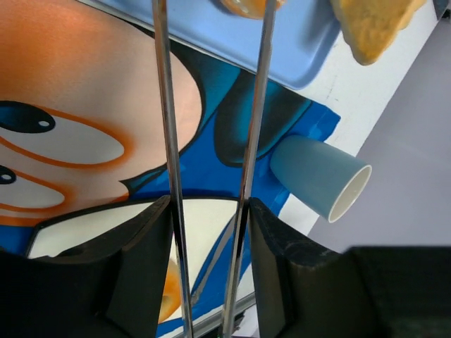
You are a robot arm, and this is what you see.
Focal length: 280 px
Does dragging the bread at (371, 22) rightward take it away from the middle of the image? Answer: Yes.
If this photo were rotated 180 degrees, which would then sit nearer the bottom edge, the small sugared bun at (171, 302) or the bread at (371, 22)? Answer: The bread.
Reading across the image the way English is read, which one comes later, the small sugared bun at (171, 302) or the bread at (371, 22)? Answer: The bread.
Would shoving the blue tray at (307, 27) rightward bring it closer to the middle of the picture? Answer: No.
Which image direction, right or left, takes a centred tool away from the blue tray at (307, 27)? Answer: Left.
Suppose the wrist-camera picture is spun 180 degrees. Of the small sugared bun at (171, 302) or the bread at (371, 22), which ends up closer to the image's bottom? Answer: The bread.
